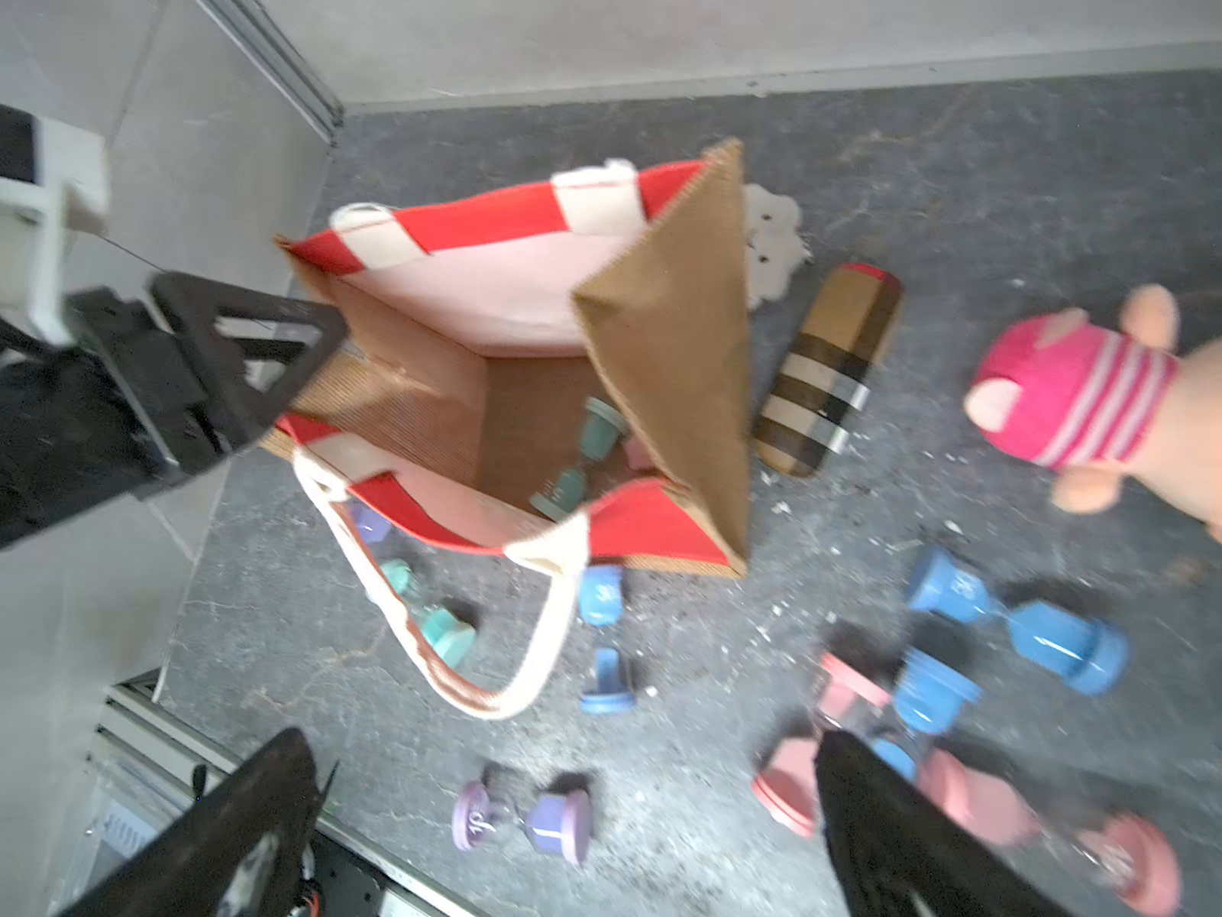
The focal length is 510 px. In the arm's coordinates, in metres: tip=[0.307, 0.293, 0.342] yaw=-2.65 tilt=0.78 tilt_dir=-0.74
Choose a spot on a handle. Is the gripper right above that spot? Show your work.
Handle: pixel (555, 552)
Spot straight below the gripper: (714, 644)
Offset right in the picture ≈ -0.039 m
Offset up in the picture ≈ 0.044 m
Picture right, in the arm's axes = (cos(yaw), sin(yaw)) = (cos(-2.65), sin(-2.65)) = (-0.882, -0.472)
Picture up, in the arm's axes = (-sin(yaw), cos(yaw)) = (0.472, -0.882)
Move = offset right × picture right + offset up × picture up = -0.039 × (-0.882, -0.472) + 0.044 × (0.472, -0.882) = (0.055, -0.020) m
Target = tip + move = (0.307, 0.293) + (0.055, -0.020) = (0.362, 0.273) m
Length of the move = √(0.055² + (-0.020)²) = 0.059 m
Lined up (within 0.02 m)? 0.059 ≥ 0.02, so no
